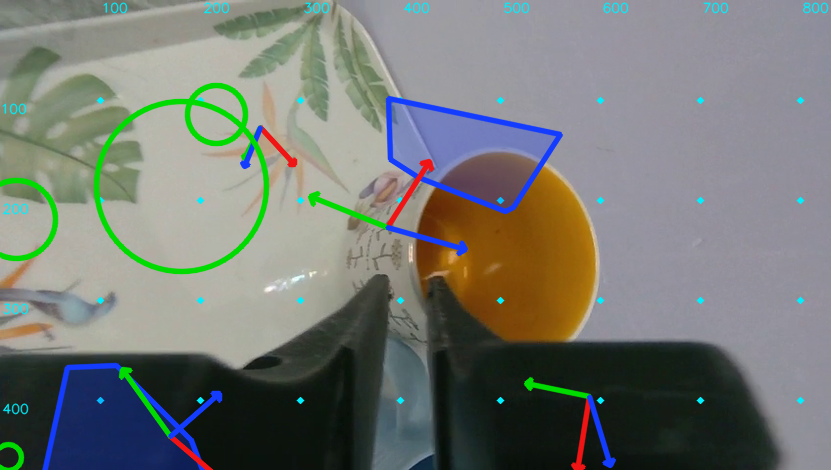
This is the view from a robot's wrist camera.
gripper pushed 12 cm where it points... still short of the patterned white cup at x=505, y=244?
No.
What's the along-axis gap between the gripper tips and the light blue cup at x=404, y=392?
About 1.1 cm, forward only.
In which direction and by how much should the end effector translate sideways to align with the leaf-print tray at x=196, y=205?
11.2 cm left, roughly.
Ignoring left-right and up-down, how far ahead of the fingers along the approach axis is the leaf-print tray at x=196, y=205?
Estimated 6.9 cm.
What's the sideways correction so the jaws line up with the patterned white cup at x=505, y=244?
4.9 cm right, more or less.
